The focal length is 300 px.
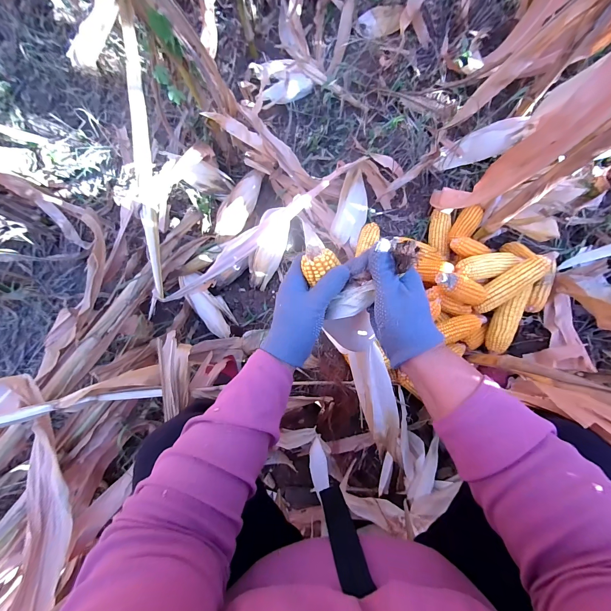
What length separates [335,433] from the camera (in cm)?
70.9

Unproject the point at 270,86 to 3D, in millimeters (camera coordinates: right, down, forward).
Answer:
(-107, -663, 905)

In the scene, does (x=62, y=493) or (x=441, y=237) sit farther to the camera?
(x=441, y=237)

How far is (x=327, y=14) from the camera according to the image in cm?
94.9

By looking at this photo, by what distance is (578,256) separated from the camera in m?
0.717

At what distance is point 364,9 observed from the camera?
0.933 meters

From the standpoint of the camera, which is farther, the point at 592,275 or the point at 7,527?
the point at 592,275

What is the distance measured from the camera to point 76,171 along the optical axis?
3.285 feet

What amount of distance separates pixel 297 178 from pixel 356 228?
21.8 centimetres

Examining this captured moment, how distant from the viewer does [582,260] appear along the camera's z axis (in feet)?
2.333

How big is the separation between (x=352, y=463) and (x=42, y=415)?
0.608m

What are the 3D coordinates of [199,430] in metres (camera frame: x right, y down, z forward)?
(-0.110, 0.129, 0.309)

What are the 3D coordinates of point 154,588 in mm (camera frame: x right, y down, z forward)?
(-108, 202, 213)

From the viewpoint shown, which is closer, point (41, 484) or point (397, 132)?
point (41, 484)

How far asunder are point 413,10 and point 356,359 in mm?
952

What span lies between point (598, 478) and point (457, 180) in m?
0.768

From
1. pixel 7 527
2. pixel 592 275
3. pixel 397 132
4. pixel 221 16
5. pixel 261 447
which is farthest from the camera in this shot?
pixel 221 16

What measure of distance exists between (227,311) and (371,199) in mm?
496

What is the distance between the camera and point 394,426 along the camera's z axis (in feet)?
1.588

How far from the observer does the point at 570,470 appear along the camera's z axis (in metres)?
0.232

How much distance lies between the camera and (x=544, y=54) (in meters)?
0.652

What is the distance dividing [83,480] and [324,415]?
509 mm

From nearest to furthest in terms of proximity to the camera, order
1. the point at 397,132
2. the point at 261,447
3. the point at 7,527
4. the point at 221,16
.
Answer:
the point at 261,447, the point at 7,527, the point at 397,132, the point at 221,16
